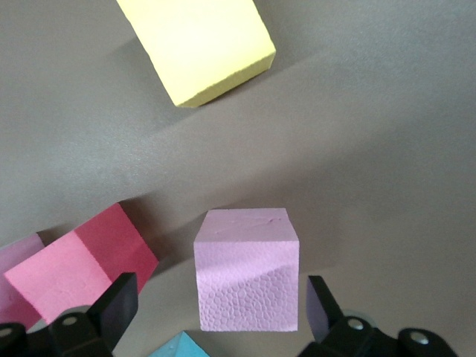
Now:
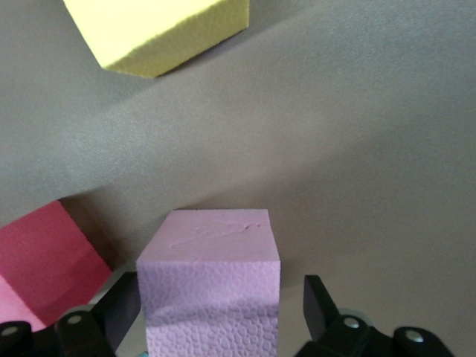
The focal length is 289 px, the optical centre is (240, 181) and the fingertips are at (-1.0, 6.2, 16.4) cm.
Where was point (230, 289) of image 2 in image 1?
[262, 262]
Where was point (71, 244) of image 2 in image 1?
[129, 238]
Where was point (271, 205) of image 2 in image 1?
[288, 205]
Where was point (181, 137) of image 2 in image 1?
[217, 152]
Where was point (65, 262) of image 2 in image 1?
[127, 251]
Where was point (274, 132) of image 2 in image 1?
[290, 146]
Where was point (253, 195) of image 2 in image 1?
[274, 196]
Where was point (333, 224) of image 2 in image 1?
[338, 219]
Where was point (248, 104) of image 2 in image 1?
[269, 125]
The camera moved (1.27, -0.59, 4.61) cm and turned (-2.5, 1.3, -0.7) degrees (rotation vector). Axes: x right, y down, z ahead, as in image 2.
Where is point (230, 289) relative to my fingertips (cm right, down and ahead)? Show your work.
In image 1: (262, 262)
Lens distortion: small
Corrected for the turn = (262, 262) rotated by (2.5, -1.3, 0.7) degrees = (254, 249)
Disparity in y = 249 - 289 = -40 px
Pixels from centre = 249 - 181 = 68 px
Depth = (focal length · move down - pixels from centre · move ahead) / disparity = (289 · (-0.59) - 68 · 4.61) / (-40) = (-170.51 - 313.48) / (-40) = -483.99 / (-40) = 12.1 cm
Right of the camera = (x - centre x) · depth / focal length = (230 - 240) · 12.1 / 289 = -0.4 cm
Down from the camera = (y - centre y) · depth / focal length = (289 - 181) · 12.1 / 289 = 4.5 cm
Offset = (right, down, depth) - fingertips = (-0.4, 4.5, 12.1) - (-1.0, 6.2, 16.4) = (0.6, -1.7, -4.3) cm
Between the fingers? no
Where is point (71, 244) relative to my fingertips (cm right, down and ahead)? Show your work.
In image 1: (129, 238)
Lens distortion: small
Corrected for the turn = (129, 238) rotated by (2.5, -1.3, 0.7) degrees = (122, 224)
Disparity in x = 122 - 71 = 51 px
Pixels from centre = 122 - 240 = -118 px
Depth = (focal length · move right - pixels from centre · move ahead) / disparity = (289 · 1.27 - (-118) · 4.61) / 51 = (367.03 - (-543.98)) / 51 = 911.01 / 51 = 17.9 cm
Right of the camera = (x - centre x) · depth / focal length = (71 - 240) · 17.9 / 289 = -10.5 cm
Down from the camera = (y - centre y) · depth / focal length = (244 - 181) · 17.9 / 289 = 3.9 cm
Offset = (right, down, depth) - fingertips = (-10.5, 3.9, 17.9) - (-1.0, 6.2, 16.4) = (-9.5, -2.3, 1.5) cm
Between the fingers? no
